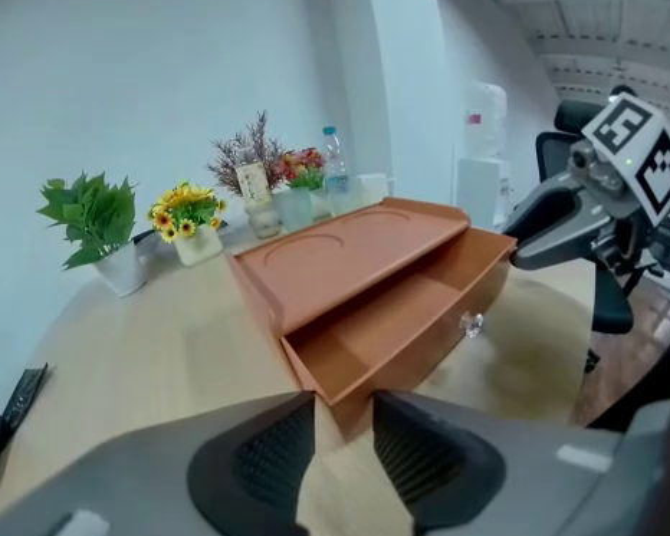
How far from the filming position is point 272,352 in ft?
0.65

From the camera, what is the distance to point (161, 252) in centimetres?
55.3

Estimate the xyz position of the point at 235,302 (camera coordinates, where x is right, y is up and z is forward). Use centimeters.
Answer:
(-14.0, -4.7, 28.7)

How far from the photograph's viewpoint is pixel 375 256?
0.16 meters

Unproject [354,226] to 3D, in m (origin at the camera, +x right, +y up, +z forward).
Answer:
(0.019, 0.042, 0.218)

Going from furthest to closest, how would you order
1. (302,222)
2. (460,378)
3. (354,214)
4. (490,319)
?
(302,222)
(354,214)
(490,319)
(460,378)

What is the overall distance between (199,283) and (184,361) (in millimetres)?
192

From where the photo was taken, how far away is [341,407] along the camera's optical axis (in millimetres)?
96

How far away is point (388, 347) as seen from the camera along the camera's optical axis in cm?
15.3

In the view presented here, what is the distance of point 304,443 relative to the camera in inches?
3.16

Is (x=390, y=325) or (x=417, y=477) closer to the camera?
(x=417, y=477)

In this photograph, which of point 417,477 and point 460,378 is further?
point 460,378

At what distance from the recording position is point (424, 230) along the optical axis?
0.19 meters

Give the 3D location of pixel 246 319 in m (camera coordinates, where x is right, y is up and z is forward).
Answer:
(-0.109, -0.062, 0.251)

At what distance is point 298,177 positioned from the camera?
0.54m

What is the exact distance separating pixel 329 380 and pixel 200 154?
3.025ft

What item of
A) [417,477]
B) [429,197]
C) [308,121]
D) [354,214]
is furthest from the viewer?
[429,197]

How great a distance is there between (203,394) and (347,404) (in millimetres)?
149

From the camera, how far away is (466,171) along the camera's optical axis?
1178mm

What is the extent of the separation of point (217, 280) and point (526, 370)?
1.423 ft

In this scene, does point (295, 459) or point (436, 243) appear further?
point (436, 243)

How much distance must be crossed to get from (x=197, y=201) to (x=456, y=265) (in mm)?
494

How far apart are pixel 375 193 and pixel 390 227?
1.177 feet
